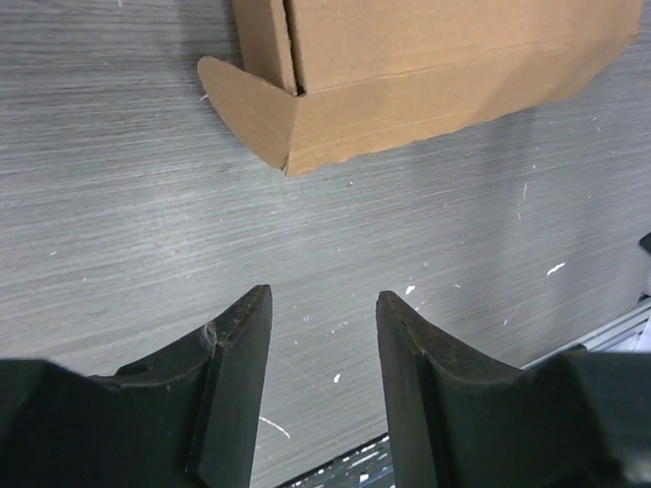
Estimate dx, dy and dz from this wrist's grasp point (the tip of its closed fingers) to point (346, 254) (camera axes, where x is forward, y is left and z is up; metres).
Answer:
(0.165, -0.018, 0.010)

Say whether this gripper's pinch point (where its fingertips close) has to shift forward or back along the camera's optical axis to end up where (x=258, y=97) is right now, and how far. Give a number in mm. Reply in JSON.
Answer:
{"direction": "forward", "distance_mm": 36}

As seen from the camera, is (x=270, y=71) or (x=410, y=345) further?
(x=270, y=71)

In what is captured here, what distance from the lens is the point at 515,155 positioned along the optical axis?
363 mm

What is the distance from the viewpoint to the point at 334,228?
29.8 centimetres

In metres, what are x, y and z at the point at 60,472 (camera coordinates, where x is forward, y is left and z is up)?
(0.038, 0.026, -0.022)

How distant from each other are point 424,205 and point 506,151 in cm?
9.6

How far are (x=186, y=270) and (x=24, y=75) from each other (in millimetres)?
130

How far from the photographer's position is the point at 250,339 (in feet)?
0.36

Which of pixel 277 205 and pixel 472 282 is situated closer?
pixel 277 205

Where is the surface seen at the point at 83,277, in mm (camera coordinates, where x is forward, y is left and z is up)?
(227, 139, -18)

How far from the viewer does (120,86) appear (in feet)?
0.65

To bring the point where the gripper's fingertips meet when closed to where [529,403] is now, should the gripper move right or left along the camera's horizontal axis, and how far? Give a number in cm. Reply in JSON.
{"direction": "right", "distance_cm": 2.5}

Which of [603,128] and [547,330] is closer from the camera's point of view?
[603,128]

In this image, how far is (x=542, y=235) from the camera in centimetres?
44.0

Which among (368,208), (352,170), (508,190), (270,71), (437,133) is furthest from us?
(508,190)

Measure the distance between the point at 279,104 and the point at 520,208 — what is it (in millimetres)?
310

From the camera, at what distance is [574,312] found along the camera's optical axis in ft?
1.85

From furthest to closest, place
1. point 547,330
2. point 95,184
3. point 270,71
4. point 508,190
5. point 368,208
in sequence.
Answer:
point 547,330 > point 508,190 > point 368,208 > point 95,184 > point 270,71

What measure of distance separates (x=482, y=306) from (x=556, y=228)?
124 mm

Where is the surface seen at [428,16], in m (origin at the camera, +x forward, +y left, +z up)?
(0.193, -0.050, 0.112)

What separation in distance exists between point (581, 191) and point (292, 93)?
40.4 cm

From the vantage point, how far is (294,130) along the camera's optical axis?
0.19m

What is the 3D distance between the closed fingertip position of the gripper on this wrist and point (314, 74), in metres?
0.10

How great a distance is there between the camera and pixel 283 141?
202 millimetres

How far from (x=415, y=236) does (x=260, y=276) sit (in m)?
0.14

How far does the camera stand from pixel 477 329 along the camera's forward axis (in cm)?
45.5
